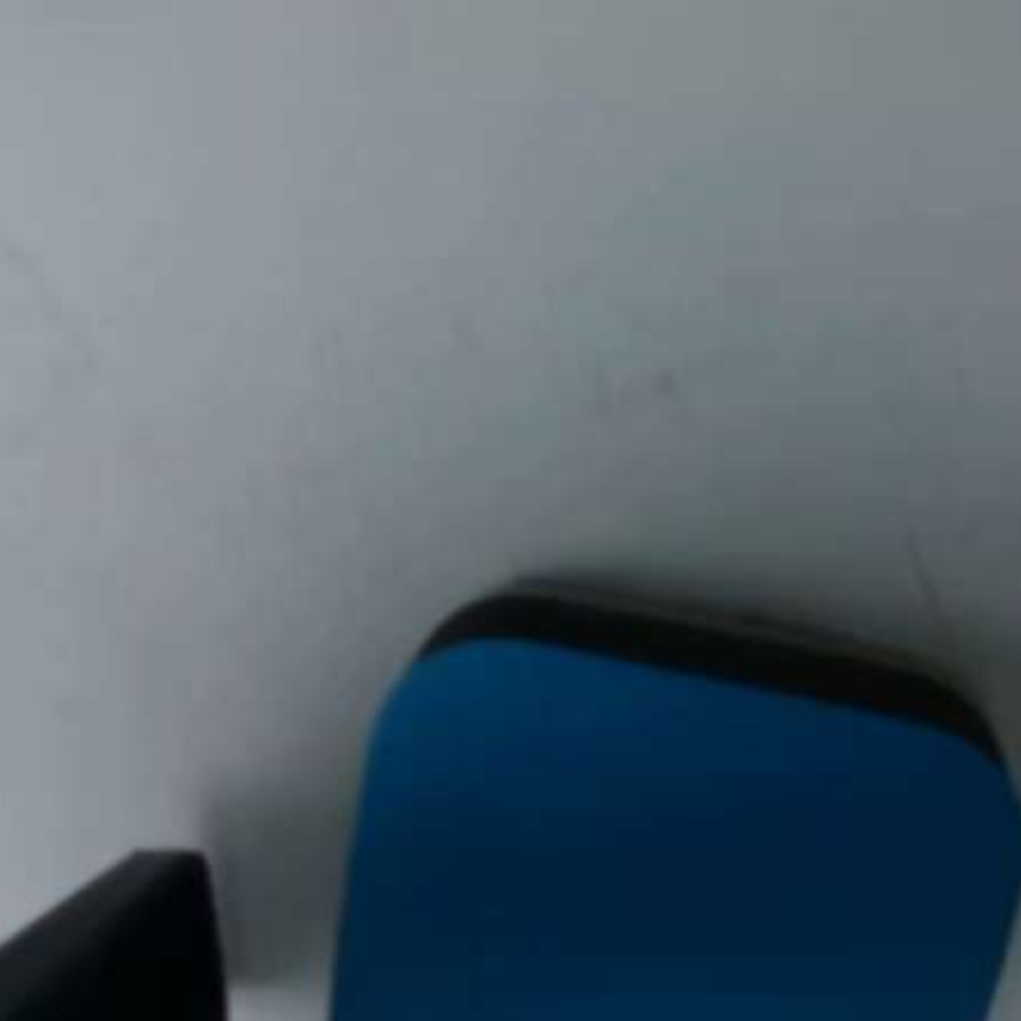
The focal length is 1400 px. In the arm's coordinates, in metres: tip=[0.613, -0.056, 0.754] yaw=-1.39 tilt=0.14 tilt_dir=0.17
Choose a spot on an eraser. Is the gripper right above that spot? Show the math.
Eraser: pixel (686, 874)
Going straight down, the gripper lands at: (740, 906)
Error right in the picture: about -0.005 m
Error up in the picture: about 0.006 m
Picture right, in the arm's axes = (cos(yaw), sin(yaw)) = (cos(-1.39), sin(-1.39)) = (0.180, -0.984)
Picture up, in the arm's axes = (-sin(yaw), cos(yaw)) = (0.984, 0.180)
Move = error right * picture right + error up * picture up = -0.005 * (0.180, -0.984) + 0.006 * (0.984, 0.180) = (0.005, 0.006) m
Goal = tip + move = (0.613, -0.056) + (0.005, 0.006) = (0.618, -0.050) m
Length of the move = sqrt(0.005^2 + 0.006^2) = 0.008 m
Lined up (within 0.02 m)? 0.008 < 0.02, so yes
